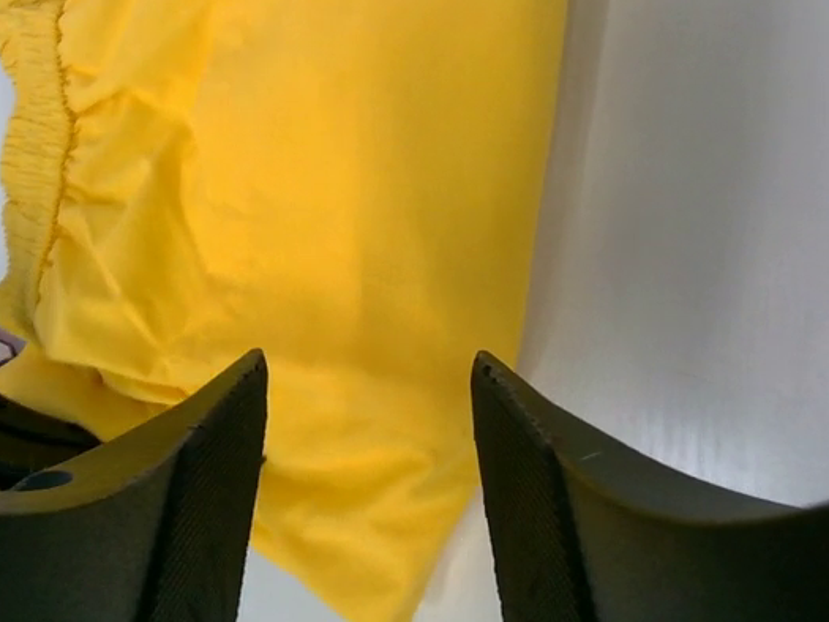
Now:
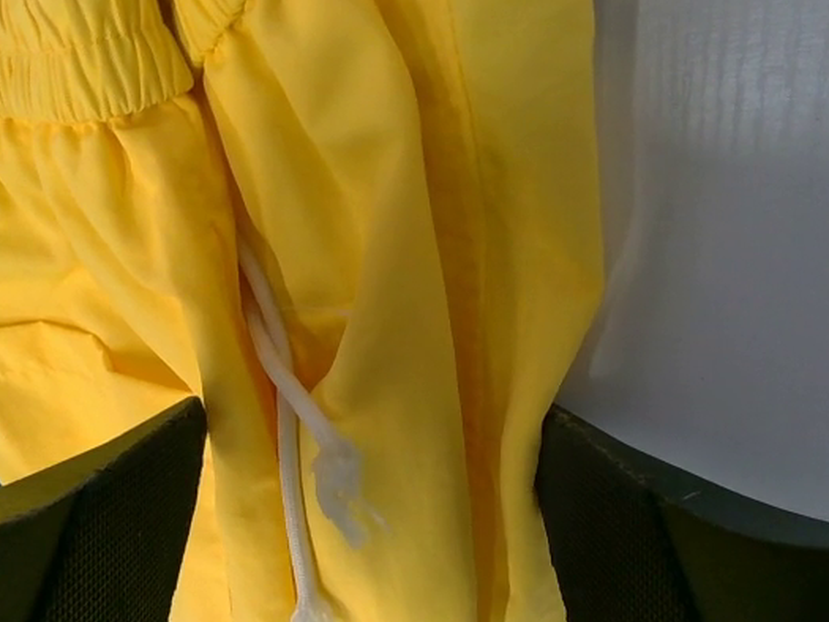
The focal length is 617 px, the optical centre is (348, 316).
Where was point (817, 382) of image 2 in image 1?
out of view
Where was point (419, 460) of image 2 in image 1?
out of view
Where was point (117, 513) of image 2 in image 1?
on the gripper
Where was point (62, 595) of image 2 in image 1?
on the gripper
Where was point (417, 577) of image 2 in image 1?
out of view
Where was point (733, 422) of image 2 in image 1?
out of view
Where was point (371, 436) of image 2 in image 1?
out of view
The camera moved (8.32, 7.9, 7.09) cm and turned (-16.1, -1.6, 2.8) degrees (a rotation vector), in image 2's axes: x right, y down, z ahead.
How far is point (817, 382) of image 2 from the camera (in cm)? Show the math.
Same point in image 1: out of view, so can't triangulate
Estimated depth: about 12.2 cm
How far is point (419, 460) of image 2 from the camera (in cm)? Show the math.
Same point in image 1: out of view, so can't triangulate
Estimated depth: about 13.7 cm
